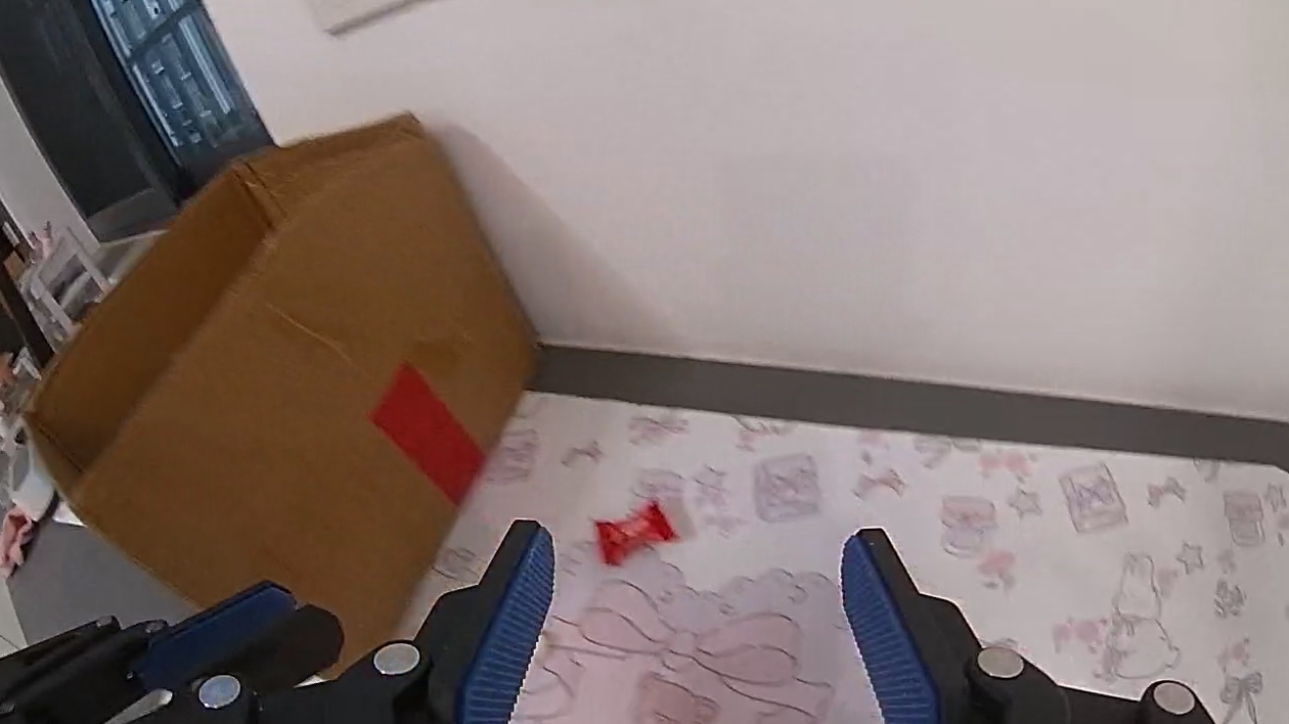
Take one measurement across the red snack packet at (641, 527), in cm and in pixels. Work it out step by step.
Actual size ≈ 4.5 cm
Edges: (598, 547), (666, 516)
Size in the image = √((666 − 598)² + (547 − 516)²) = 75 px
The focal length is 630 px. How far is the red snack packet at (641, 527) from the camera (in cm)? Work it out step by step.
Depth = focal length × actual size ÷ size in the image = 630 × 4.5 ÷ 75 = 37.8 cm
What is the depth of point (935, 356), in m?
0.382
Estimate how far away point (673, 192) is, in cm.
34.9
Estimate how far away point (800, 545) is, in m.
0.341
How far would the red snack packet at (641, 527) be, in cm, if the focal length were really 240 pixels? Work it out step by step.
Depth = focal length × actual size ÷ size in the image = 240 × 4.5 ÷ 75 = 14.4 cm
